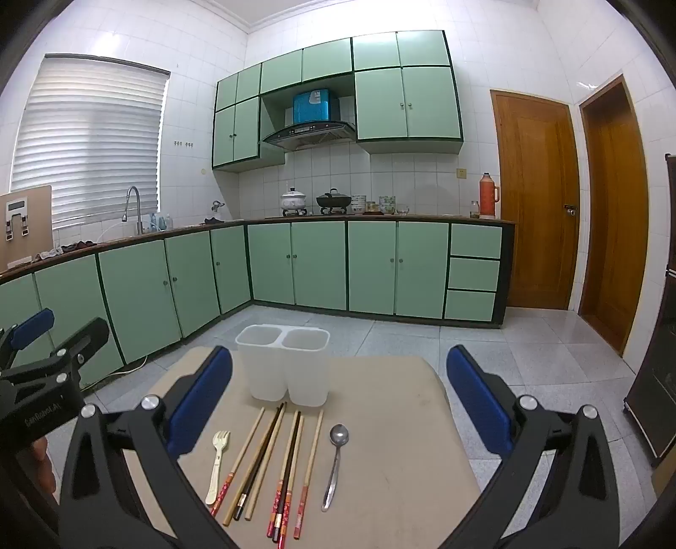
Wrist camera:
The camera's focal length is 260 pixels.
What distance is the spot at (267, 199) from the camera at, in feet? Leave out the unit.
8.7
Which is further into the scene, the spot at (152, 329) or the spot at (278, 433)?
spot at (152, 329)
Looking at this photo, what's the depth of the spot at (543, 197), in feet? Leave out the unit.
5.6
Depth reading at the spot at (342, 139), in feet? Leave out the unit.
7.1
Camera-to-spot at (372, 250) range, in feet? Leave out the unit.
6.0
How far away does the spot at (444, 107) sit from the point where this was shot, in feet? Leave out the unit.
4.8
How much is the distance from the spot at (278, 433) to the spot at (267, 199), in feet? Leave out the unit.
8.6
